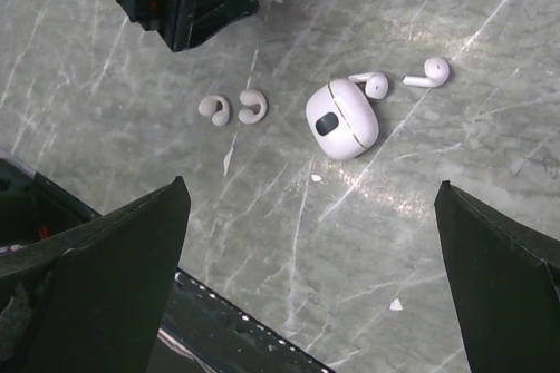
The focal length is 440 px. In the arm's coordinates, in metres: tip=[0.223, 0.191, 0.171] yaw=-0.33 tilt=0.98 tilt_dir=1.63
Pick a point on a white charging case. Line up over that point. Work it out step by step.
White charging case: at (341, 116)
Going straight down, the gripper lands at: (442, 166)
Offset right in the image ≈ -0.061 m
Offset up in the image ≈ 0.033 m
Image right, in the arm's axes = (cos(yaw), sin(yaw)) = (cos(-0.33), sin(-0.33)) = (0.946, -0.324)
Image up, in the arm's axes = (-sin(yaw), cos(yaw)) = (0.324, 0.946)
Move = offset right × image right + offset up × image up = -0.061 × (0.946, -0.324) + 0.033 × (0.324, 0.946) = (-0.047, 0.051) m
Target = tip + move = (0.223, 0.191) + (-0.047, 0.051) = (0.176, 0.242) m
Length of the move = √((-0.047)² + 0.051²) = 0.069 m
Already lined up (within 0.02 m)? 0.069 ≥ 0.02, so no
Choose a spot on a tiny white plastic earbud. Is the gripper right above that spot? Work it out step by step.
Tiny white plastic earbud: at (214, 107)
Going straight down, the gripper lands at: (442, 166)
Offset right in the image ≈ -0.190 m
Offset up in the image ≈ 0.045 m
Image right, in the arm's axes = (cos(yaw), sin(yaw)) = (cos(-0.33), sin(-0.33)) = (0.946, -0.324)
Image up, in the arm's axes = (-sin(yaw), cos(yaw)) = (0.324, 0.946)
Move = offset right × image right + offset up × image up = -0.190 × (0.946, -0.324) + 0.045 × (0.324, 0.946) = (-0.165, 0.104) m
Target = tip + move = (0.223, 0.191) + (-0.165, 0.104) = (0.058, 0.295) m
Length of the move = √((-0.165)² + 0.104²) = 0.195 m
Lined up (within 0.02 m)? 0.195 ≥ 0.02, so no
